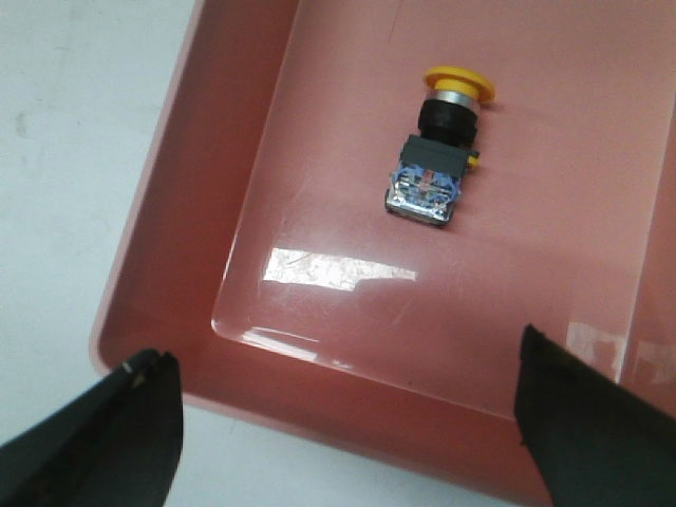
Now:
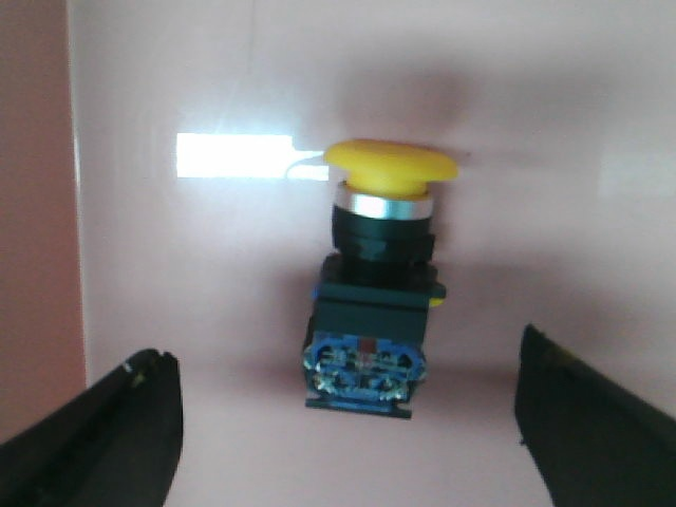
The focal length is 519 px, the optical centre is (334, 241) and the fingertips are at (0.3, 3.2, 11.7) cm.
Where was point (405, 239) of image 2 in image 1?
[462, 117]
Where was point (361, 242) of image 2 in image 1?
[437, 115]
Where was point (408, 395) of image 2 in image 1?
[445, 212]
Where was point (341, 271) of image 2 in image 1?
[421, 134]
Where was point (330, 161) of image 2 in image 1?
[428, 73]
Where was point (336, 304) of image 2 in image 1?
[416, 148]
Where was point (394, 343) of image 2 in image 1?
[444, 176]
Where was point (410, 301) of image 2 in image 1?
[458, 153]
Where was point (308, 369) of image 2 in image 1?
[391, 184]
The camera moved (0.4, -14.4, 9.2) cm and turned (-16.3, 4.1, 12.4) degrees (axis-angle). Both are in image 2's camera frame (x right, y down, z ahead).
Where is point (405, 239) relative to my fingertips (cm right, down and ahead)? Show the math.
In image 1: (462, 117)
Lens distortion: small
Corrected for the turn = (462, 117) rotated by (16.3, -4.1, -12.4) degrees = (387, -76)
Parallax in y = -76 − 239 = -315 px
Pixels from centre = -76 − 241 = -317 px
Depth = (focal length × move down − pixels from centre × move ahead) ÷ parallax = (519 × (-14.4) − (-317) × 9.2) ÷ (-315) = (-7473.6 − (-2916.4)) ÷ (-315) = -4557.2 ÷ (-315) = 14.5 cm
Right of the camera = (x − centre x) × depth ÷ focal length = (405 − 334) × 14.5 ÷ 519 = 2.0 cm
Down from the camera = (y − centre y) × depth ÷ focal length = (239 − 241) × 14.5 ÷ 519 = -0.1 cm
Offset = (right, down, depth) − fingertips = (2.0, -0.1, 14.5) − (0.3, 3.2, 11.7) = (1.7, -3.3, 2.8) cm
Is that point where the fingertips would close? no
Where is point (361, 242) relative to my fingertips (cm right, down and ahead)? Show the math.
In image 1: (437, 115)
Lens distortion: small
Corrected for the turn = (437, 115) rotated by (16.3, -4.1, -12.4) degrees = (359, -73)
Parallax in y = -73 − 242 = -315 px
Pixels from centre = -73 − 241 = -314 px
Depth = (focal length × move down − pixels from centre × move ahead) ÷ parallax = (519 × (-14.4) − (-314) × 9.2) ÷ (-315) = (-7473.6 − (-2888.8)) ÷ (-315) = -4584.8 ÷ (-315) = 14.6 cm
Right of the camera = (x − centre x) × depth ÷ focal length = (361 − 334) × 14.6 ÷ 519 = 0.8 cm
Down from the camera = (y − centre y) × depth ÷ focal length = (242 − 241) × 14.6 ÷ 519 = 0.0 cm
Offset = (right, down, depth) − fingertips = (0.8, 0.0, 14.6) − (0.3, 3.2, 11.7) = (0.5, -3.2, 2.9) cm
Is that point where the fingertips would close? no
